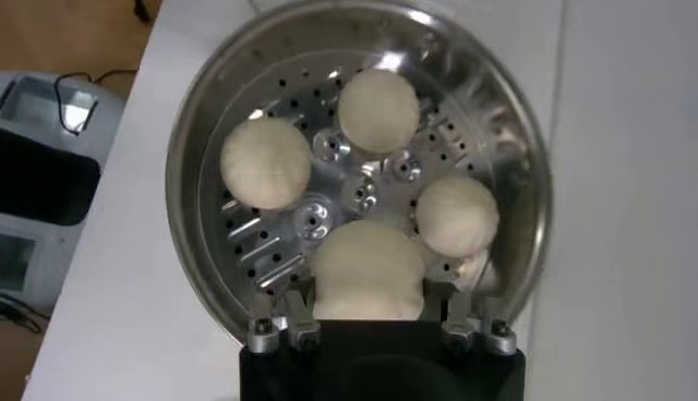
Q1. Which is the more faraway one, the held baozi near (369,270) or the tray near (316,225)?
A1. tray

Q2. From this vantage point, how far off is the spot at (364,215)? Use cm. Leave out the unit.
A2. 32.5

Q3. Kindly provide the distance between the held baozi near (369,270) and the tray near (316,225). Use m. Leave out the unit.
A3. 0.098

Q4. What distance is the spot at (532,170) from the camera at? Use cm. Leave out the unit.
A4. 29.2

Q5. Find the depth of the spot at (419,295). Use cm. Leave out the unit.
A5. 23.2

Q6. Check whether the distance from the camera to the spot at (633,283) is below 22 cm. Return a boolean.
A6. False

